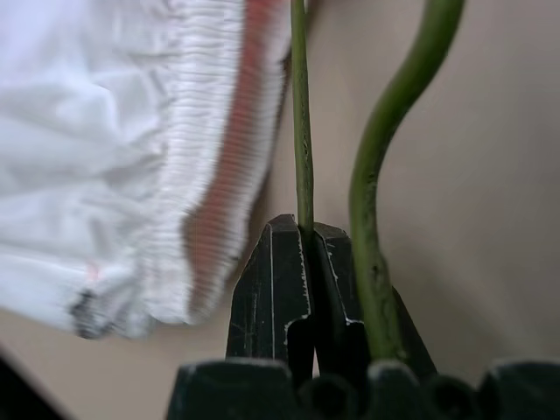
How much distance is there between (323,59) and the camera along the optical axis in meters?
0.129

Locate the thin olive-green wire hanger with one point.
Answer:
[299, 114]

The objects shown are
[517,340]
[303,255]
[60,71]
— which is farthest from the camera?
[60,71]

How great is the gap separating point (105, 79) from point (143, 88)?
17 mm

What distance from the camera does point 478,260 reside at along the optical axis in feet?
0.368

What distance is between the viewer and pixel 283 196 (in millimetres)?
134

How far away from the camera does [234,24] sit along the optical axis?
0.124 m

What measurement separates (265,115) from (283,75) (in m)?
0.017

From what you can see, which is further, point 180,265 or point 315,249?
point 180,265

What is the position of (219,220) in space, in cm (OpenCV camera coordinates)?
(-2.2, 0.5, 13.2)

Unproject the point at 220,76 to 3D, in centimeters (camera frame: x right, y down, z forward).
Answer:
(-2.1, -5.0, 13.1)

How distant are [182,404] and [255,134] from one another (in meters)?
0.109

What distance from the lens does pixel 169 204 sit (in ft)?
0.407

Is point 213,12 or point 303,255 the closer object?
point 303,255

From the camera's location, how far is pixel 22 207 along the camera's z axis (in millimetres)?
142

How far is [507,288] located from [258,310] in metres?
0.092

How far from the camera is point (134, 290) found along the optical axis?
118 mm

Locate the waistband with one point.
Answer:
(227, 174)

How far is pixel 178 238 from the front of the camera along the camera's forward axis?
12.1 cm
